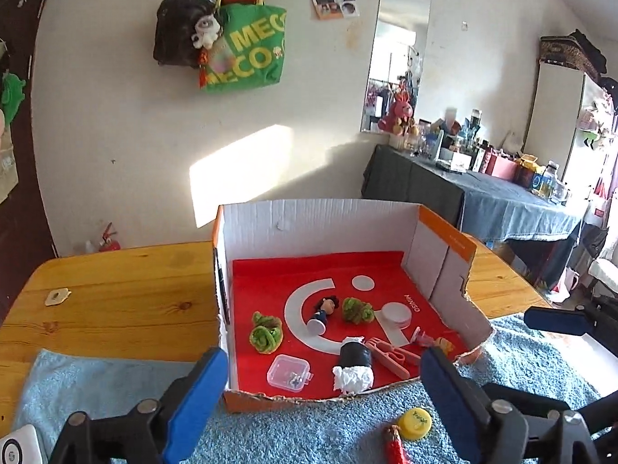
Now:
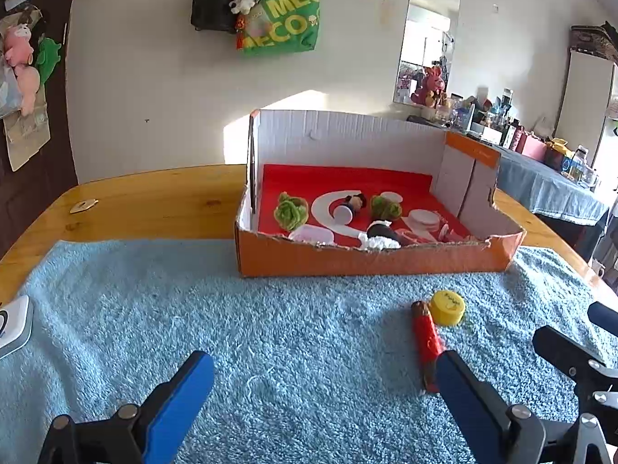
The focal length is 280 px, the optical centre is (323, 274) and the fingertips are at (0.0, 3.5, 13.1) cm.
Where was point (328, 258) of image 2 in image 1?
[305, 402]
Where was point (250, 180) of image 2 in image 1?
[221, 297]
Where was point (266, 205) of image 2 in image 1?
[240, 307]
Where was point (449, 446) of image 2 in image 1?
out of view
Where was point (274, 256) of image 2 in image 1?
[256, 405]
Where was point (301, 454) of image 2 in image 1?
out of view
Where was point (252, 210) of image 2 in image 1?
[228, 328]
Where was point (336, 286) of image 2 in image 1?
[315, 414]
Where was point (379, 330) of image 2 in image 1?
[356, 456]
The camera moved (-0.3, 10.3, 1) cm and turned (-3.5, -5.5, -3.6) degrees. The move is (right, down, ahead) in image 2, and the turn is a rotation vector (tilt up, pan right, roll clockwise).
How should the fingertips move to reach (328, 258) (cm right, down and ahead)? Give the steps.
Match in image 1: (305, 402)
Lens distortion: too large to triangulate
Depth: about 21.0 cm
Right of the camera = (x - centre x) * depth / focal length = (328 - 323) * 21.0 / 280 = 0.4 cm
Down from the camera = (y - centre y) * depth / focal length = (258 - 274) * 21.0 / 280 = -1.2 cm
Offset = (right, down, depth) - fingertips = (0.4, -1.2, 21.0) - (0.0, 3.5, 13.1) = (0.4, -4.7, 7.9) cm
Would closing now pinch that exact spot? no
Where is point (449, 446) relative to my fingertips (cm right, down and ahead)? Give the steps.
Match in image 1: out of view, so can't triangulate
Depth: about 12.8 cm
Right of the camera: about 7.3 cm
Down from the camera: about 10.0 cm
Offset = (right, down, depth) - fingertips = (7.3, 10.0, 12.8) - (0.0, 3.5, 13.1) = (7.3, 6.5, -0.3) cm
Would closing now pinch that exact spot? no
